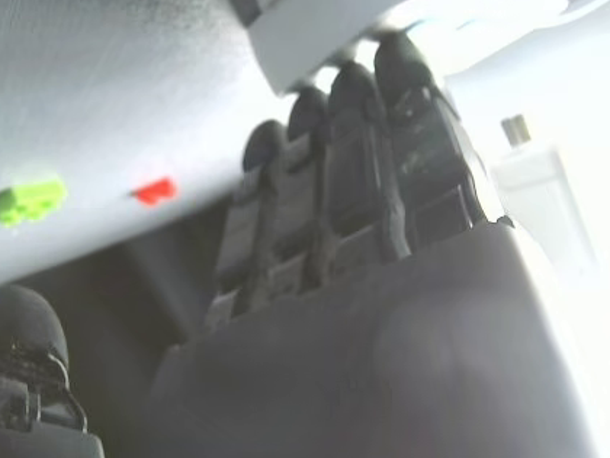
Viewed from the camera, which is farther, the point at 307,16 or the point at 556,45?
the point at 556,45

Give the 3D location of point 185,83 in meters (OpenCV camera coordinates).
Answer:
(-0.057, -0.069, 0.222)

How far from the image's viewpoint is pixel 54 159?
238 millimetres

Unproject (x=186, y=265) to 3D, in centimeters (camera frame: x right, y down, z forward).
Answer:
(-19.3, 5.9, 76.9)

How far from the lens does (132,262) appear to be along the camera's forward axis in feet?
2.382

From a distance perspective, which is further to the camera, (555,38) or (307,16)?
(555,38)

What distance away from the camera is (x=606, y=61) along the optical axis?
1.528ft

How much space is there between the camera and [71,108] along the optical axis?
188 millimetres

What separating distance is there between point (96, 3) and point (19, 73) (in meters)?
0.037

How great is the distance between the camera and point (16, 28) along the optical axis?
0.123 metres

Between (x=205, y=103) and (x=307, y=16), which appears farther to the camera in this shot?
(x=205, y=103)

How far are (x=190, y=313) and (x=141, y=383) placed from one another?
0.405 feet

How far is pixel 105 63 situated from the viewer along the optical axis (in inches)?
6.57

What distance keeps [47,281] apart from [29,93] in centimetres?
57.2

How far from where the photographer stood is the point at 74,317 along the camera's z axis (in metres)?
0.661

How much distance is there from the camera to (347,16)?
0.158m

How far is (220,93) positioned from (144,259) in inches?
20.99

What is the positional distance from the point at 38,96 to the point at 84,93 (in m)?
0.019

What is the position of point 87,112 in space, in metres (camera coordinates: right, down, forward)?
(-0.094, -0.051, 0.201)

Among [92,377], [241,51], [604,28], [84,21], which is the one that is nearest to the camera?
[84,21]

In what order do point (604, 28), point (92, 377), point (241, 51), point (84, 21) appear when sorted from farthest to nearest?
point (92, 377) → point (604, 28) → point (241, 51) → point (84, 21)

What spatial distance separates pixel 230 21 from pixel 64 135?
0.095 metres

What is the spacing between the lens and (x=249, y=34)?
0.611 ft
